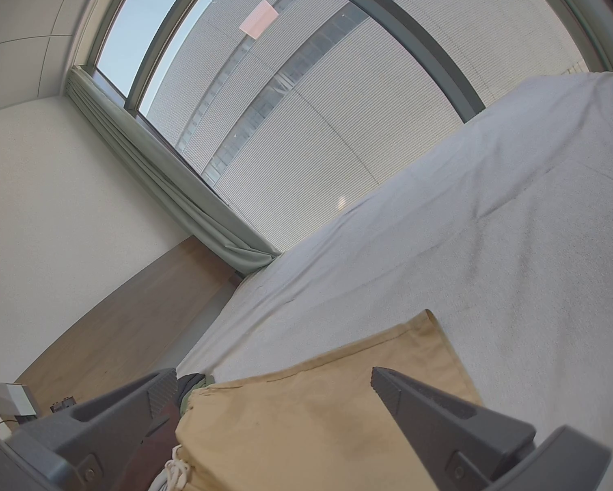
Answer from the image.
what depth is pixel (146, 277) at
a: 188.2 cm
b: 43.8 cm
c: 21.1 cm
d: 90.8 cm
Answer:
d
please estimate depth for pixel (228, 287)
a: 236.6 cm
b: 129.9 cm
c: 431.2 cm
Answer:
b
Looking from the camera, how much further away is pixel (169, 147) than pixel (362, 298)?
a: 53.3 cm
b: 80.5 cm
c: 121.7 cm
Answer:
b
Where along the depth axis is pixel (164, 185), counting from the camera?
a: 32.4 cm
b: 17.4 cm
c: 60.2 cm
d: 112.0 cm
Answer:
d
Depth of pixel (204, 88) from the viewer?
a: 32.3 cm
b: 101.0 cm
c: 69.1 cm
d: 47.3 cm
Answer:
b
So how far is pixel (169, 147) from pixel (146, 277)?
a: 399.0 cm
b: 87.6 cm
c: 851.3 cm
d: 187.0 cm
Answer:
b
Estimate how far from the lens pixel (194, 232) is.
a: 76.5 cm
b: 119.7 cm
Answer:
b
